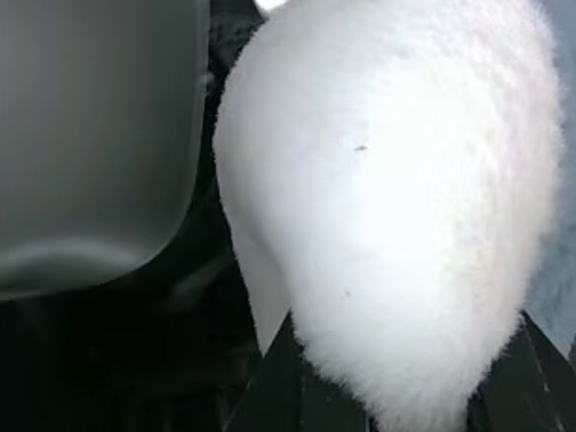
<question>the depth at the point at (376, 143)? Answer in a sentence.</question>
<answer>Measured from the camera, the point at (376, 143) is 7 centimeters away.</answer>
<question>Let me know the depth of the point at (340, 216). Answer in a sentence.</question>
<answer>Relative to the camera, the point at (340, 216) sits at a depth of 7 centimeters.</answer>
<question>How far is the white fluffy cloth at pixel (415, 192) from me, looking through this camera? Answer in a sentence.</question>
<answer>Looking through the camera, the white fluffy cloth at pixel (415, 192) is about 7 centimeters away.</answer>
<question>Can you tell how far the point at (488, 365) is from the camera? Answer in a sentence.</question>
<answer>Along the camera's viewing axis, the point at (488, 365) is 7 centimeters out.</answer>
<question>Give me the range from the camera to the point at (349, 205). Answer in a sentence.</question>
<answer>The photo places the point at (349, 205) at a depth of 7 centimeters.</answer>
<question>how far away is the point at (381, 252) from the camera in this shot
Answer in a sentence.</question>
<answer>From where the picture was taken, the point at (381, 252) is about 7 centimeters away.</answer>
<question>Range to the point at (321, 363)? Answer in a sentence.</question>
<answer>The distance between the camera and the point at (321, 363) comes out to 7 centimeters.</answer>
